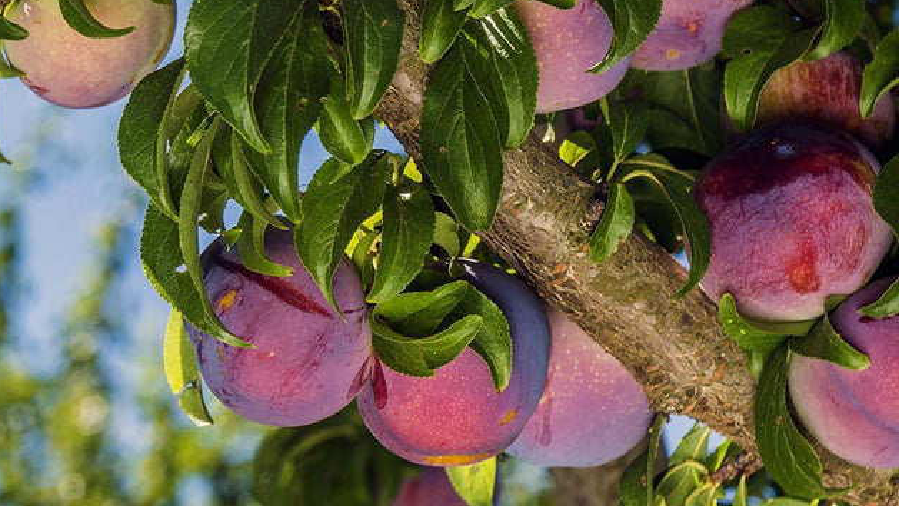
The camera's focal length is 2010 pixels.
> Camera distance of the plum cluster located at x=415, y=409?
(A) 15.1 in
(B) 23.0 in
(B)
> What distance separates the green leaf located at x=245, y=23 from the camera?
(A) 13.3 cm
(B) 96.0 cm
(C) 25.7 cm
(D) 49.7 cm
(D)
